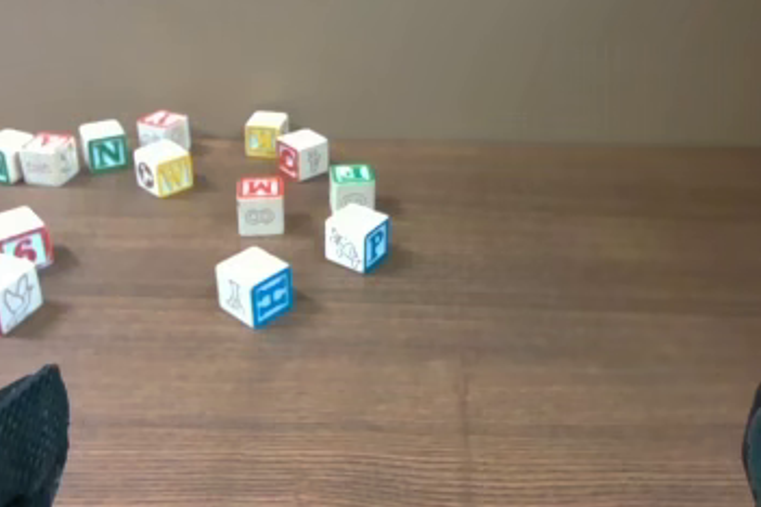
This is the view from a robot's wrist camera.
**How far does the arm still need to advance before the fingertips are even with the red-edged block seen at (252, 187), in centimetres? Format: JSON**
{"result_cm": 35.8}

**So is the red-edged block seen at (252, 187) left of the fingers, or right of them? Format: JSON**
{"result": "left"}

